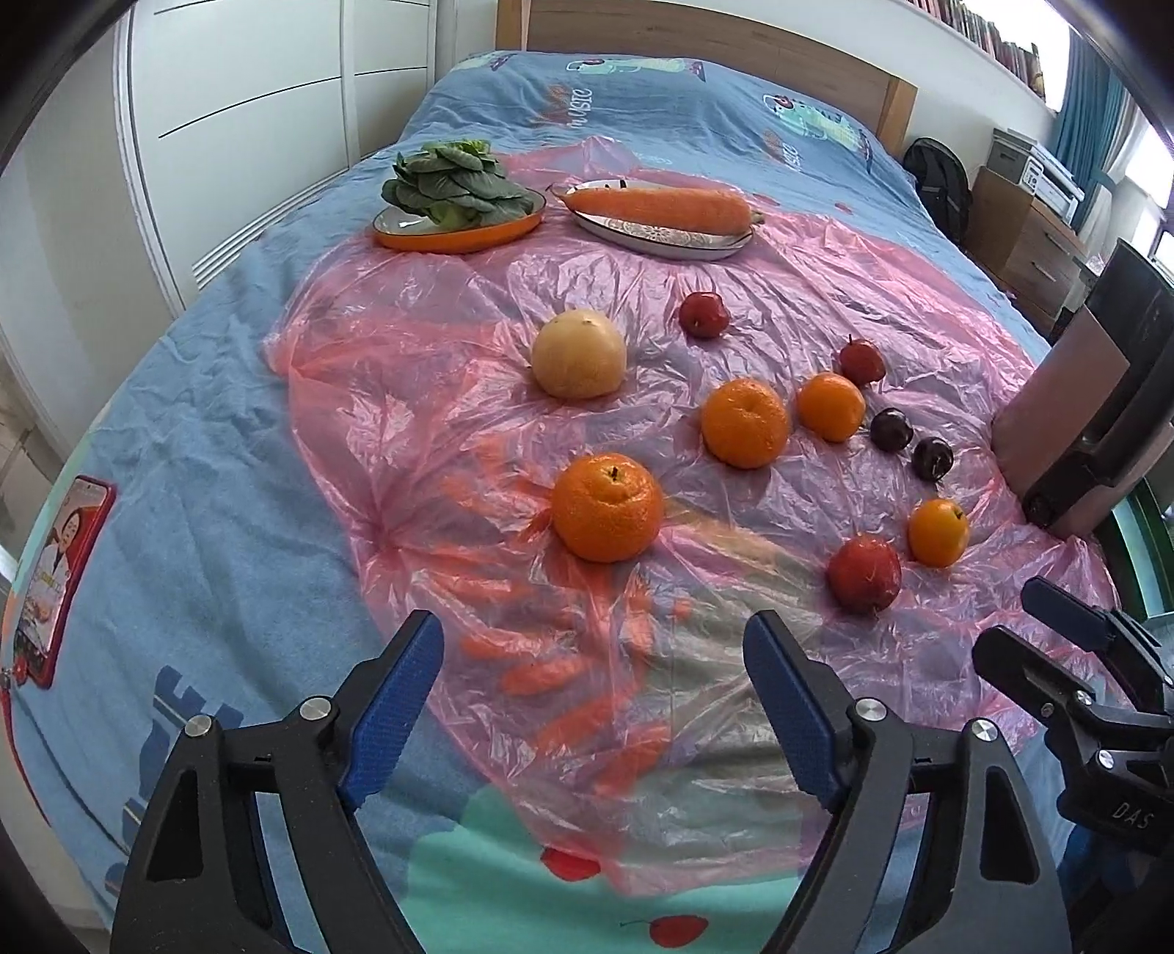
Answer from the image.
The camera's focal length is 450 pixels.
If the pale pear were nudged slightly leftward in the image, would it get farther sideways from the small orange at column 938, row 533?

Yes

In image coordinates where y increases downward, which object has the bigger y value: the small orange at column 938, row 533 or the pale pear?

The small orange

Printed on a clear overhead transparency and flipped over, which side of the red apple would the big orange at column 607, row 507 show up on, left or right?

Right

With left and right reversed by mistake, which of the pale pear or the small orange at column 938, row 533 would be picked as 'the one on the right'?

The pale pear

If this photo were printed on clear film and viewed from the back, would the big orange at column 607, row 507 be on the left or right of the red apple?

Right

